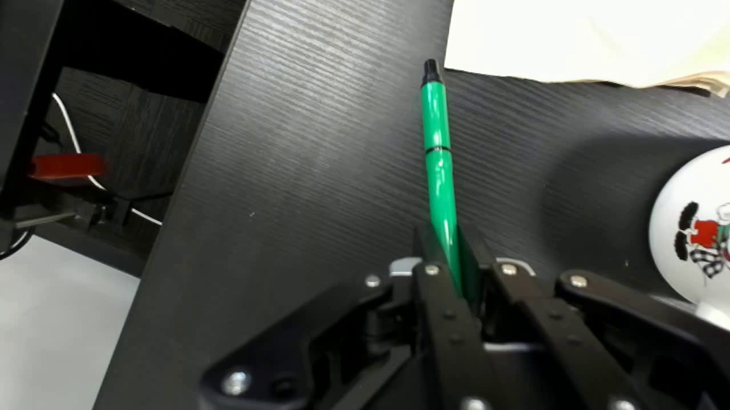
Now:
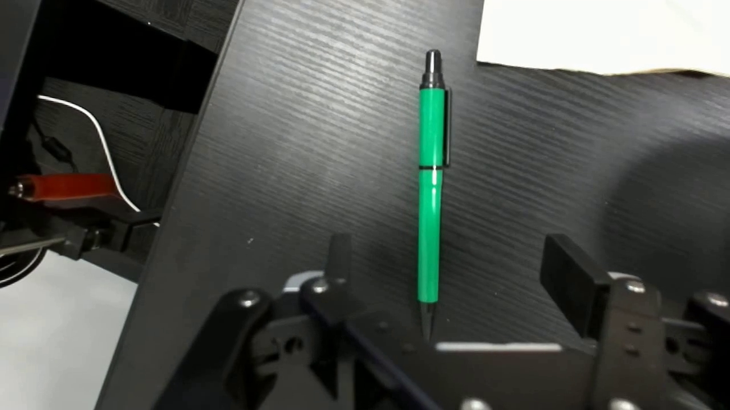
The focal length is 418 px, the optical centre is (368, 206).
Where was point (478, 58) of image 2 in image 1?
[445, 65]
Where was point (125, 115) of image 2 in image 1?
[90, 93]
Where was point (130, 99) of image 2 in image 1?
[95, 77]
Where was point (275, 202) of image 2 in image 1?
[273, 182]
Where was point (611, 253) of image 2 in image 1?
[547, 225]
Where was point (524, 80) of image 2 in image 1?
[482, 84]
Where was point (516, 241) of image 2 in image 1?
[473, 215]
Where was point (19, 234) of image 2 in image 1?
[31, 209]
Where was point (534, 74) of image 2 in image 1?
[490, 80]
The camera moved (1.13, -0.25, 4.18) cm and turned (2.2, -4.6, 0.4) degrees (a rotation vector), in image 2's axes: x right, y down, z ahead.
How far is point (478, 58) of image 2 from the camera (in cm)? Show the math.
Match in image 1: (445, 65)
Lens distortion: small
Corrected for the turn = (445, 65) rotated by (-2.2, 4.6, -0.4) degrees = (478, 80)
Shift in y = 80 - 58 = 22 px
Pixels from centre = 80 - 206 = -126 px
Depth = (focal length * move down - pixels from centre * move ahead) / shift = (418 * (-0.25) - (-126) * 4.18) / 22 = (-104.5 - (-526.68)) / 22 = 422.18 / 22 = 19.2 cm
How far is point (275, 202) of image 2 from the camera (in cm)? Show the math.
Match in image 1: (273, 182)
Lens distortion: small
Corrected for the turn = (273, 182) rotated by (-2.2, 4.6, -0.4) degrees = (308, 199)
Shift in x = 308 - 275 = 33 px
Pixels from centre = 308 - 368 = -60 px
Depth = (focal length * move right - pixels from centre * move ahead) / shift = (418 * 1.13 - (-60) * 4.18) / 33 = (472.34 - (-250.8)) / 33 = 723.14 / 33 = 21.9 cm
